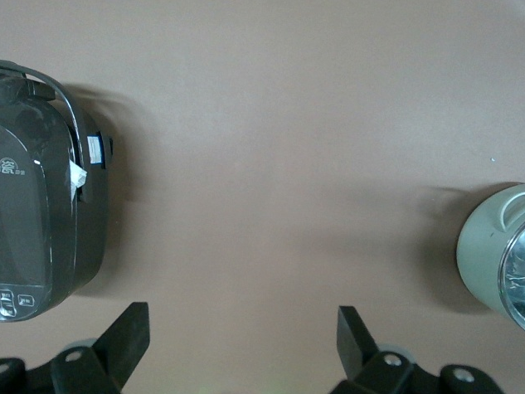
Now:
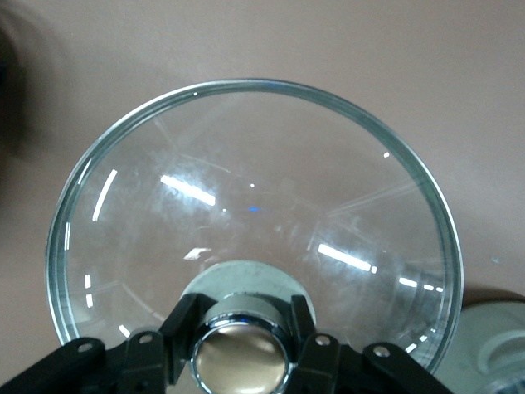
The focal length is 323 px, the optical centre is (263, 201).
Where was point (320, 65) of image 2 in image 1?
[325, 69]
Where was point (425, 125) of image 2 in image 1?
[407, 85]
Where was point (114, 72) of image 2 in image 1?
[187, 118]
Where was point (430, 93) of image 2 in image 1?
[403, 64]
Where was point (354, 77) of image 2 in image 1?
[350, 69]
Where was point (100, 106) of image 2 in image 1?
[182, 144]
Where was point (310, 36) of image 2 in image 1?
[313, 53]
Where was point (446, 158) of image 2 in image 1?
[429, 102]
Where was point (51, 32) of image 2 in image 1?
[137, 105]
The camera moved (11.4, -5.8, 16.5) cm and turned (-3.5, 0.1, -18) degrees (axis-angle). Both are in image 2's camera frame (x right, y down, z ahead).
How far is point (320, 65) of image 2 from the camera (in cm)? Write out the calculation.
Same point in image 1: (325, 69)
Lens distortion: small
With the camera's turn undone = (325, 69) rotated by (3.5, -0.1, 18) degrees = (368, 72)
Parallax in x = 368 - 320 = 48 px
Pixels from centre = 368 - 263 = 105 px
Depth = (focal length * move right - pixels from centre * move ahead) / parallax = (323 * 11.4 - 105 * 16.5) / 48 = (3682.2 - 1732.5) / 48 = 1949.7 / 48 = 40.6 cm
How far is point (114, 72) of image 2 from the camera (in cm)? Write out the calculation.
Same point in image 1: (187, 118)
Lens distortion: small
With the camera's turn undone = (187, 118) rotated by (3.5, -0.1, 18) degrees = (218, 77)
Parallax in x = 218 - 114 = 104 px
Pixels from centre = 218 - 263 = -45 px
Depth = (focal length * move right - pixels from centre * move ahead) / parallax = (323 * 11.4 - (-45) * 16.5) / 104 = (3682.2 - (-742.5)) / 104 = 4424.7 / 104 = 42.5 cm
